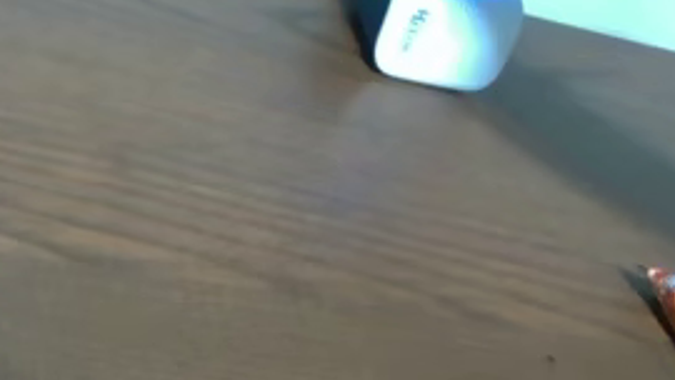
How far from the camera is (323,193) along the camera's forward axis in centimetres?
40.6

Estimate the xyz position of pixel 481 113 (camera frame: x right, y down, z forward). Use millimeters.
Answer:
(86, -47, 535)

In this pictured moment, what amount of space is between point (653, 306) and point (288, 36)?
258 mm

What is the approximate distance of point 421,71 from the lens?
1.734 ft

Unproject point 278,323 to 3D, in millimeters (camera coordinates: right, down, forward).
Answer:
(-25, 54, 326)

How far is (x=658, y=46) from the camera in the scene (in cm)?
75.6

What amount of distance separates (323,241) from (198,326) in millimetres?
89

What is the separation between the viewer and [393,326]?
35.3cm

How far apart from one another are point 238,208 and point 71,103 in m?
0.099

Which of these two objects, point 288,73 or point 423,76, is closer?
point 288,73

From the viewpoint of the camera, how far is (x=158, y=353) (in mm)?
289

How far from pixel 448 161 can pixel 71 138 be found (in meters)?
0.215

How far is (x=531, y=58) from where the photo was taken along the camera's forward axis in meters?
0.633

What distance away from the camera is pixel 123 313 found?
29.7 cm

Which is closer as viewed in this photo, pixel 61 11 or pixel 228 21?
pixel 61 11

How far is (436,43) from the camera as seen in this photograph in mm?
518

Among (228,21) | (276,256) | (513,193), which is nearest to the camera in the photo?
(276,256)

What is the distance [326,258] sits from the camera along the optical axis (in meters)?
0.368

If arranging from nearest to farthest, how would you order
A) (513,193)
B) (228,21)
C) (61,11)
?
1. (61,11)
2. (513,193)
3. (228,21)

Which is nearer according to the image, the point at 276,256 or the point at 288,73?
the point at 276,256

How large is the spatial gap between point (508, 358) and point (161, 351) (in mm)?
156

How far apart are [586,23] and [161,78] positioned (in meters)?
0.423

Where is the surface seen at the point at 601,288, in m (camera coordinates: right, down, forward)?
(0.129, 0.050, 0.436)
